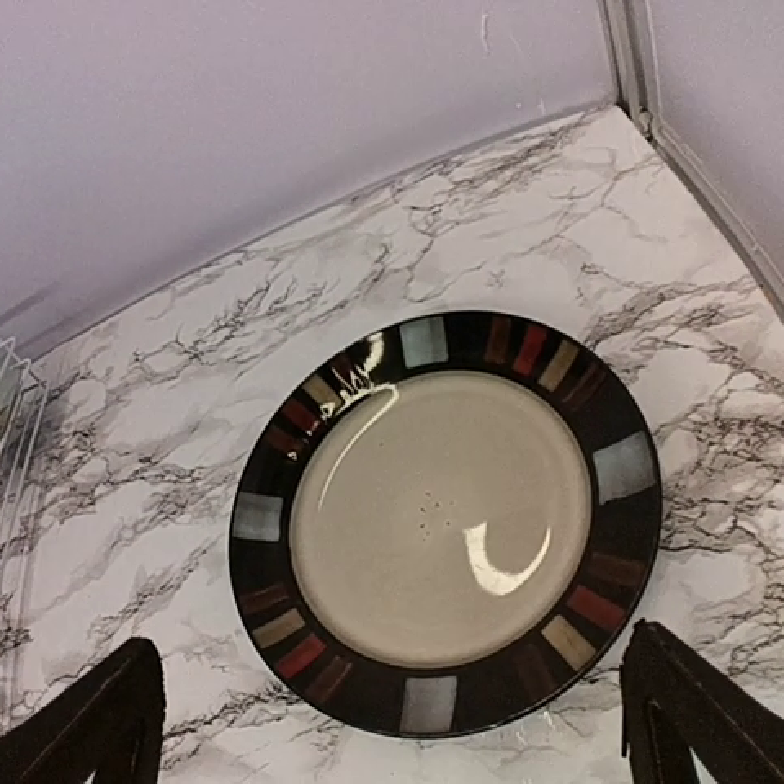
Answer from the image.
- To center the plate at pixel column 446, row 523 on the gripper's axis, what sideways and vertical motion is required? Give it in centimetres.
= right by 3.1, down by 9.2
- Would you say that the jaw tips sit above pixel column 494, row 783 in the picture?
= yes
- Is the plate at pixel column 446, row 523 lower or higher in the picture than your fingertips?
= higher
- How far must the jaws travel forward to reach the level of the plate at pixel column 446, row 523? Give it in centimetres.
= 15.3
